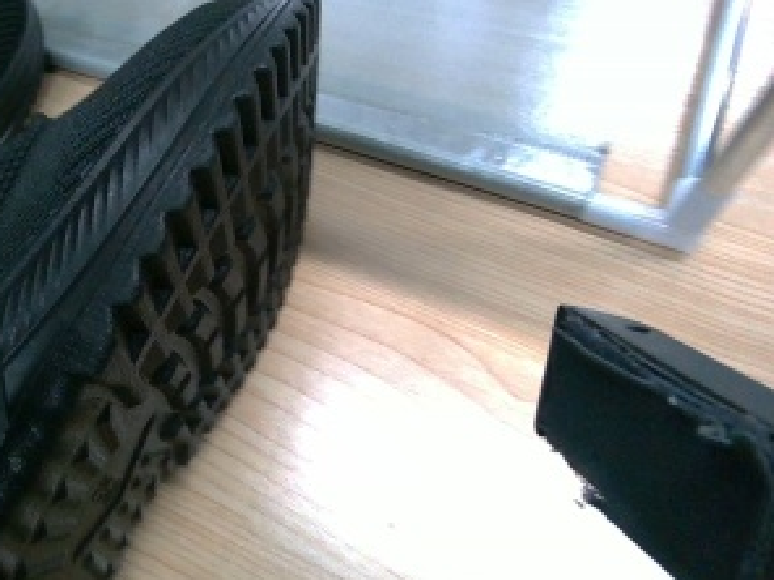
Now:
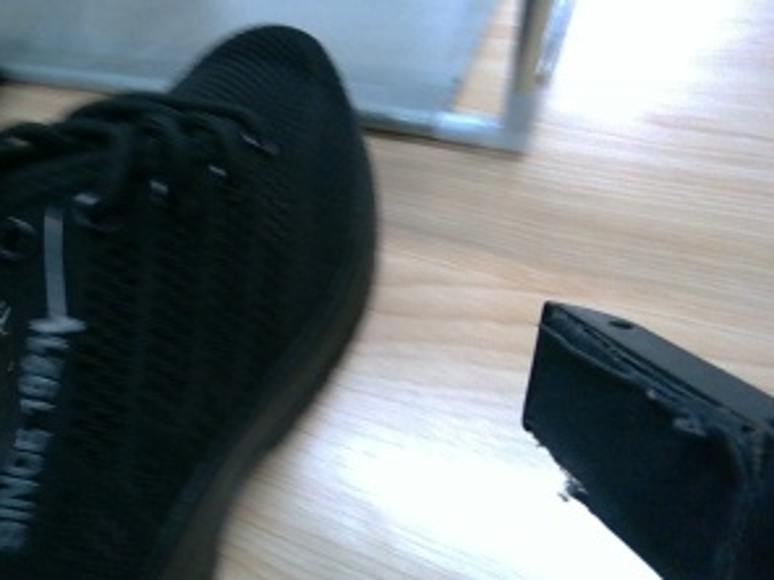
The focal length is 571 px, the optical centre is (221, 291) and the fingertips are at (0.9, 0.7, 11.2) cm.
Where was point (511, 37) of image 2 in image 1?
[684, 105]
